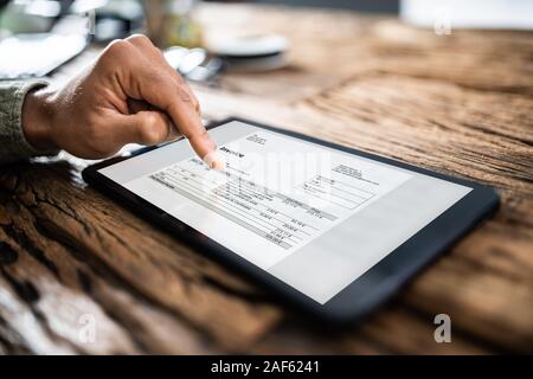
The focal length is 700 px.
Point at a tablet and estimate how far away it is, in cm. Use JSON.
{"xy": [300, 211], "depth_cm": 42.7}
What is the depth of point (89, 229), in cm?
44.3
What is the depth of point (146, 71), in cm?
48.4
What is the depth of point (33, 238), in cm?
43.8
